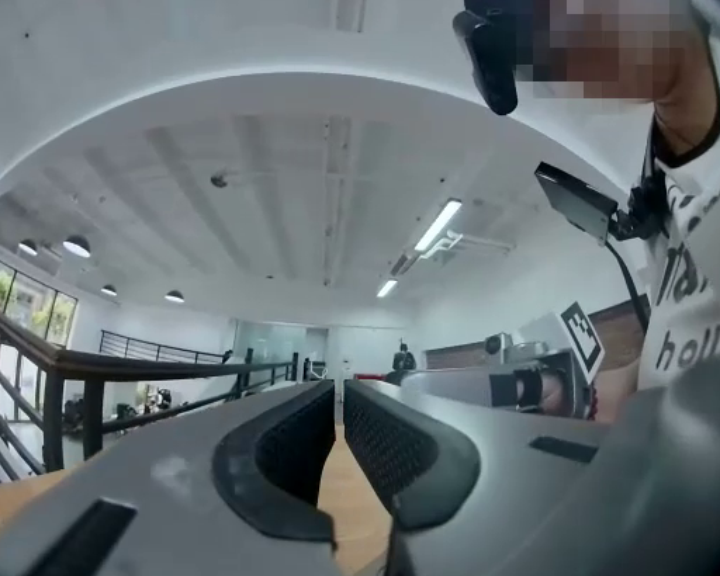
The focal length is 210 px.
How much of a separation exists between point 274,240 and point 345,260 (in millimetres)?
1686

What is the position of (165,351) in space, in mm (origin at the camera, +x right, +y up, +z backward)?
(-5570, -1956, -4607)

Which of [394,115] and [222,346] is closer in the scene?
[394,115]

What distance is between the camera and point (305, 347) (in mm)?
6121

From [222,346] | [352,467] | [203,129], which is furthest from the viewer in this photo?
[222,346]

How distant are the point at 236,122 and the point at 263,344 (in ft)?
18.77

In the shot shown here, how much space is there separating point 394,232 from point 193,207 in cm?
381.2

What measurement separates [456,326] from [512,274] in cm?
178.7

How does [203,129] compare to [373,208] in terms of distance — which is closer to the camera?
[203,129]

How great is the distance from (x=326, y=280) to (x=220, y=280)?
10.926 ft

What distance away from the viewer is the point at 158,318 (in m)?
4.81

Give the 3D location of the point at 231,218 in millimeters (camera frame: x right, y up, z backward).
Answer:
(-2499, 1365, -3591)

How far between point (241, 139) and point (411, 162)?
2.22m

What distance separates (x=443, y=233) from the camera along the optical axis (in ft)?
9.92

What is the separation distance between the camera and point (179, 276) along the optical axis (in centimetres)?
533.7

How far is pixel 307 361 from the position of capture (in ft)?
19.68

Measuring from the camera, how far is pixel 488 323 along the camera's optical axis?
3657mm

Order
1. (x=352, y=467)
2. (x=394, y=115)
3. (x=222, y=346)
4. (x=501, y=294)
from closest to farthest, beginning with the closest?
(x=352, y=467)
(x=394, y=115)
(x=501, y=294)
(x=222, y=346)

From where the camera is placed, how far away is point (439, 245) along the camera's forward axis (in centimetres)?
319.3

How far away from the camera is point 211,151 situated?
2.21 metres

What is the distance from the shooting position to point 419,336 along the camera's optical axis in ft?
20.11

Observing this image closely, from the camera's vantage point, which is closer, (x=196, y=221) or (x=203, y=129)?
(x=203, y=129)

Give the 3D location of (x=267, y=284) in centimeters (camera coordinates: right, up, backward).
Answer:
(-277.6, 9.3, -606.5)
